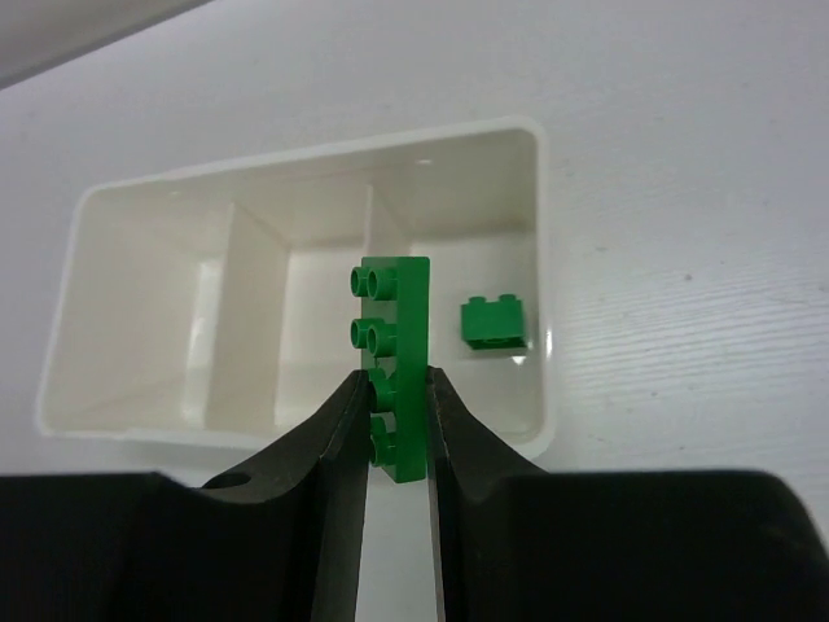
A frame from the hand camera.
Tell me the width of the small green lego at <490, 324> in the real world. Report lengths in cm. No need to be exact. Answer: 3 cm
